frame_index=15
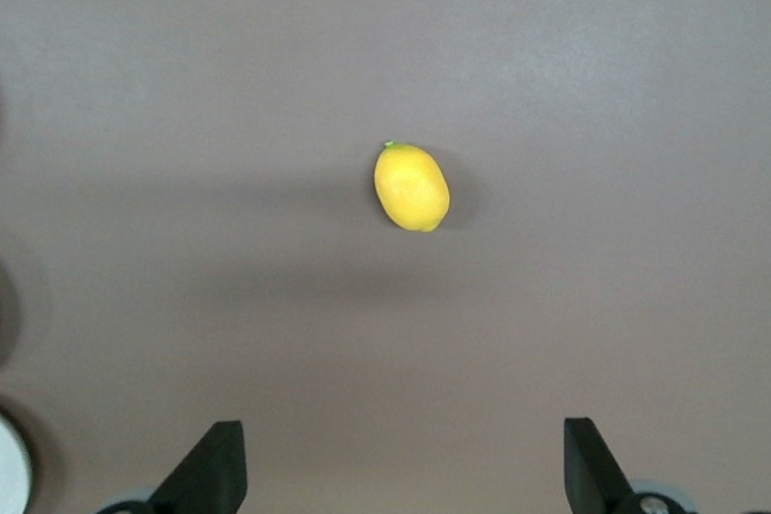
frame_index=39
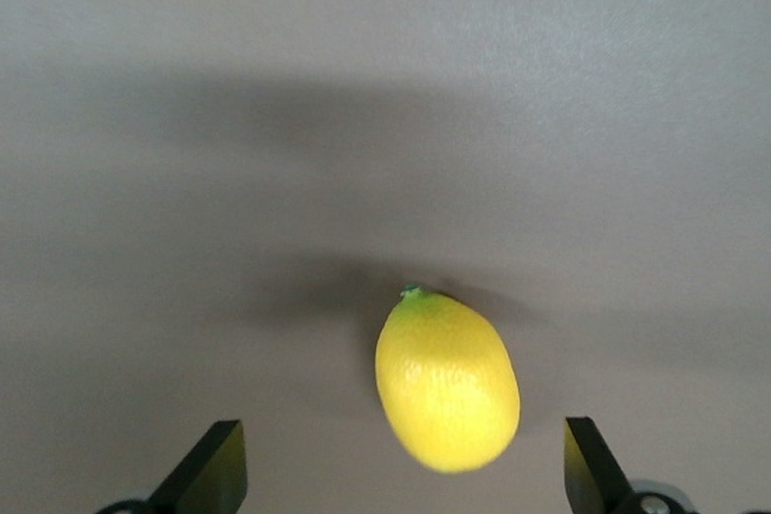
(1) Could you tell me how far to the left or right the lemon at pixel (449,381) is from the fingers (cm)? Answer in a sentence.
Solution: For the fingers to line up with the lemon at pixel (449,381), the hand should shift 1.4 centimeters to the right.
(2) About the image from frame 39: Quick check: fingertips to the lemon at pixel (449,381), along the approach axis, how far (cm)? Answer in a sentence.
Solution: In the gripper's forward direction, the gap from the tips to the lemon at pixel (449,381) measures 6.8 centimeters.
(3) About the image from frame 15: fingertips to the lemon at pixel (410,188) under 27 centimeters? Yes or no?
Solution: no
